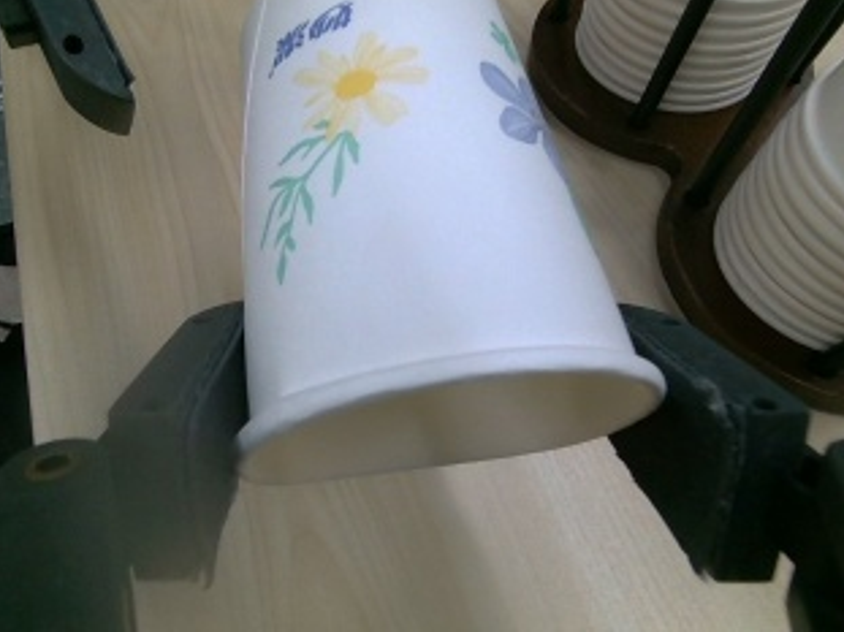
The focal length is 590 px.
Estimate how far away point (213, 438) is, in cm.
7.0
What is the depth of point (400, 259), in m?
0.063
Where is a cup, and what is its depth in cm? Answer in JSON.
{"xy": [440, 353], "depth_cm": 5.8}
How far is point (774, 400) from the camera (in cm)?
6.8
